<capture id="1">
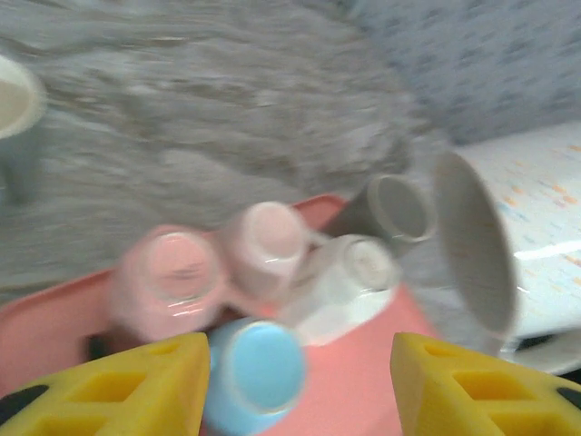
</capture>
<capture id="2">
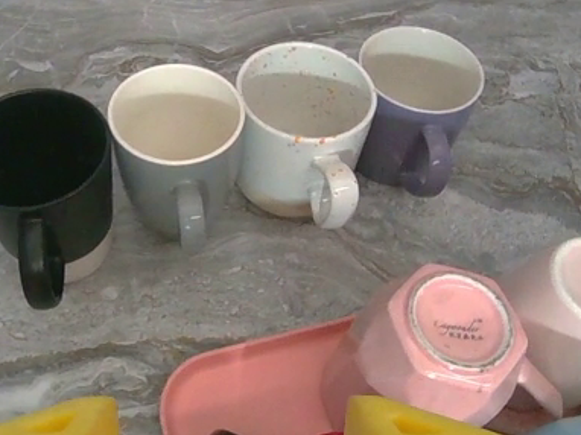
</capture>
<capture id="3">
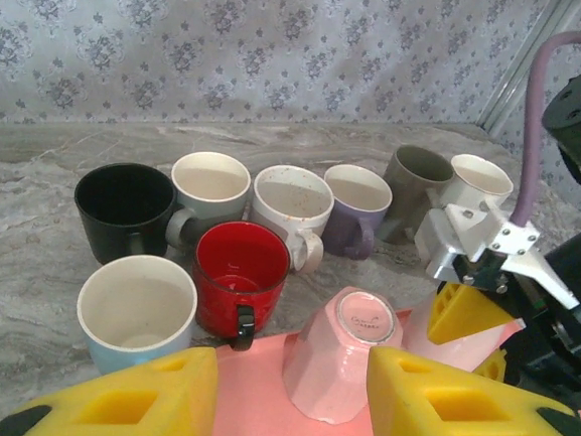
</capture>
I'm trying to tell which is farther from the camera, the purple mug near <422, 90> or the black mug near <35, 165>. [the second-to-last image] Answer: the purple mug
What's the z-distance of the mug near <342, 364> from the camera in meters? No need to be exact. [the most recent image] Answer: ~0.29 metres
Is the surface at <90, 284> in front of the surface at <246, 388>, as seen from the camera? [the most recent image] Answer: yes
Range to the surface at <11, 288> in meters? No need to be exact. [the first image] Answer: ~0.27 metres
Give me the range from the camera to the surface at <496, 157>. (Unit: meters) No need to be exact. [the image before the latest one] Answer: ~0.50 metres
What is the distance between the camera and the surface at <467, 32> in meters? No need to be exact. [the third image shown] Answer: ~0.76 metres
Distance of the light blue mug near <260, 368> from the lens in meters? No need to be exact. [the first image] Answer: ~0.22 metres
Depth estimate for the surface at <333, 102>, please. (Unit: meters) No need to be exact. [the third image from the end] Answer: ~0.59 metres
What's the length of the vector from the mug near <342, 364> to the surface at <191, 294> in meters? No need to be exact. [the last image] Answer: ~0.12 metres
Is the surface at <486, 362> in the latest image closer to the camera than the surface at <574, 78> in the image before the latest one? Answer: yes
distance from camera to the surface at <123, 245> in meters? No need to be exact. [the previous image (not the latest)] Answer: ~0.40 metres
